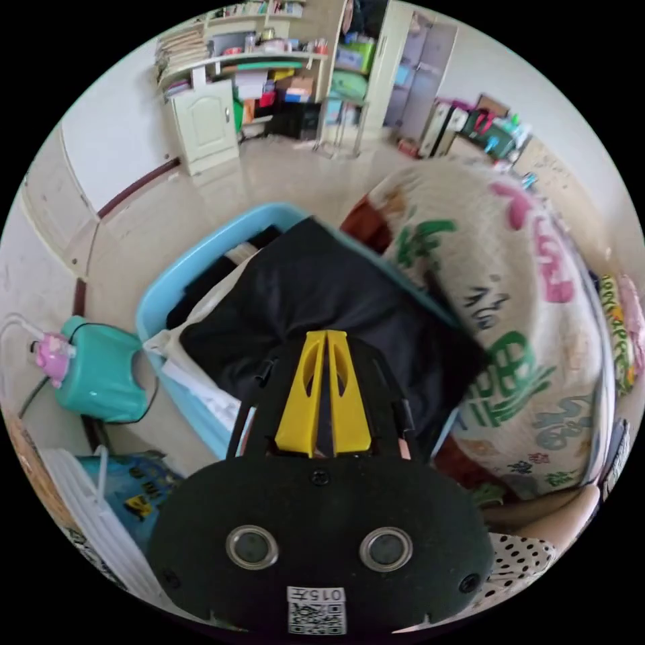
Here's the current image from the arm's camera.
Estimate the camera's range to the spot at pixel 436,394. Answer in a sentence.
Relative to the camera, the spot at pixel 436,394 sits at a depth of 27.8 cm.

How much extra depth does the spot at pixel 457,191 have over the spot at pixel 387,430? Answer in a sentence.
Behind the spot at pixel 387,430, at a greater camera distance, sits the spot at pixel 457,191, by 12.7 cm.

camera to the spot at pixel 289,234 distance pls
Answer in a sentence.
The range from the camera to the spot at pixel 289,234 is 29.9 cm.

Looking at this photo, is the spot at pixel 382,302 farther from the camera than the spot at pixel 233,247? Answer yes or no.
no

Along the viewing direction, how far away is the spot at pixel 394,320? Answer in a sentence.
In this image, the depth of the spot at pixel 394,320 is roughly 28.7 cm.

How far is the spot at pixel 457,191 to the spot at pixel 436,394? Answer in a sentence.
distance from the spot at pixel 457,191 to the spot at pixel 436,394 is roughly 32.5 cm

